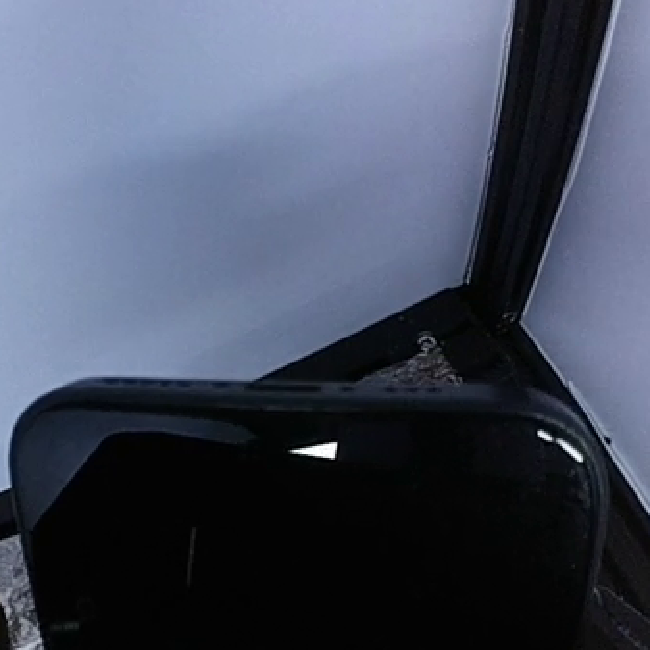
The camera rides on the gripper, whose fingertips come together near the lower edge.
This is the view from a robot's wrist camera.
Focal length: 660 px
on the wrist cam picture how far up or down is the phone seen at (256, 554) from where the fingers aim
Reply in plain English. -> According to the wrist camera, the phone sits relative to the claw's center line at 28 mm up.
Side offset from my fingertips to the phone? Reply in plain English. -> Centering the tool tip on the phone calls for a sideways translation of 3 mm to the left.
